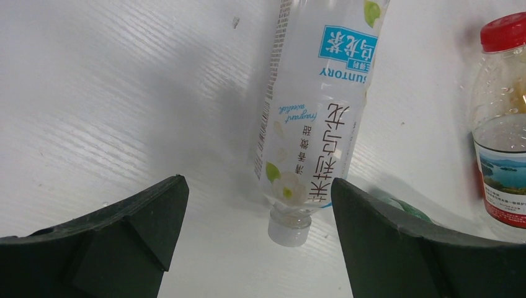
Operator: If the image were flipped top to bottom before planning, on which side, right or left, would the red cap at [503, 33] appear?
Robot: right
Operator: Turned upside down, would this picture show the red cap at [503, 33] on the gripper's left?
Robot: yes
